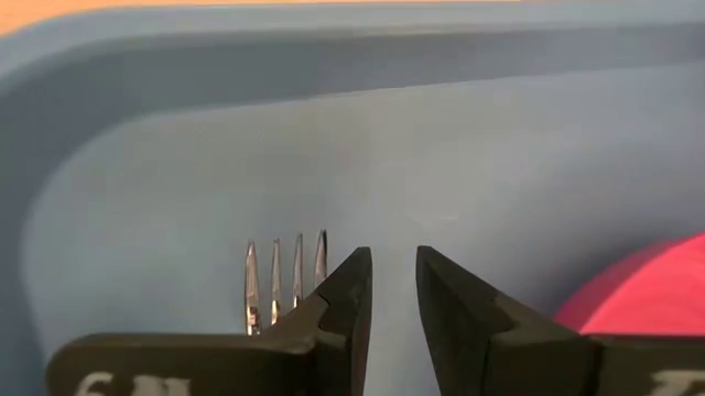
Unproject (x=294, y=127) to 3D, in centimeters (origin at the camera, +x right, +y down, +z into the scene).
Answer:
(-2.0, -2.5, 11.9)

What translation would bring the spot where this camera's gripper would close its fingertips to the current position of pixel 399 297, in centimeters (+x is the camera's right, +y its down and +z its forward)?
(0.7, 1.8, 2.9)

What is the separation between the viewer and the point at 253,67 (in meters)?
0.111

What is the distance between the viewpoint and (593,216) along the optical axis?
0.167m

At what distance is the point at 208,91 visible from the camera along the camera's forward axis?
109mm

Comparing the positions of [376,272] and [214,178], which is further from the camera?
[376,272]

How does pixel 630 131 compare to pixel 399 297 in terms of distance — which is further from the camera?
pixel 630 131

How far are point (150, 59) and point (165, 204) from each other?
0.042 metres

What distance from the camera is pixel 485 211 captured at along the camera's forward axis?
0.147 metres

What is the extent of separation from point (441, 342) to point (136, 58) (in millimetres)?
106

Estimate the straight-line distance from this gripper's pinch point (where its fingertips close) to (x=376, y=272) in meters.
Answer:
0.026

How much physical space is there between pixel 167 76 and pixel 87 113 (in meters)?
0.024

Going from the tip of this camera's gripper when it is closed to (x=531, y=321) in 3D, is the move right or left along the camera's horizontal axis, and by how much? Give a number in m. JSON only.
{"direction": "right", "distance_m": 0.021}

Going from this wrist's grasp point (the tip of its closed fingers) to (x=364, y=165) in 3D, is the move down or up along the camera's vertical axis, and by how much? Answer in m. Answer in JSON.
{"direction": "up", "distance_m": 0.032}

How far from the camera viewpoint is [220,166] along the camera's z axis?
0.113 metres

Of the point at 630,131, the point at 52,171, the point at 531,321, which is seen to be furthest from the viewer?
the point at 630,131

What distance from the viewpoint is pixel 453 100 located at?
0.448 ft

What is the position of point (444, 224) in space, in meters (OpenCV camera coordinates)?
(0.035, 0.009, 0.142)

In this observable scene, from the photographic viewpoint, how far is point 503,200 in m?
0.150

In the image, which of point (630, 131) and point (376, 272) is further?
point (630, 131)

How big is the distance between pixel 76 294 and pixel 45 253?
1.4cm

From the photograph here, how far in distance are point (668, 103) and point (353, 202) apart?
0.555 feet

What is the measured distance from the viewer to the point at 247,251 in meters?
0.118

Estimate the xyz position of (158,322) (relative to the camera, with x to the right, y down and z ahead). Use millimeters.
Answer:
(-63, 39, 113)

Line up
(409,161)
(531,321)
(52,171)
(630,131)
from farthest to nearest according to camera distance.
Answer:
(630,131)
(409,161)
(52,171)
(531,321)

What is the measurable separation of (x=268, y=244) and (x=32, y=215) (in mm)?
65

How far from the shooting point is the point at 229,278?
117 mm
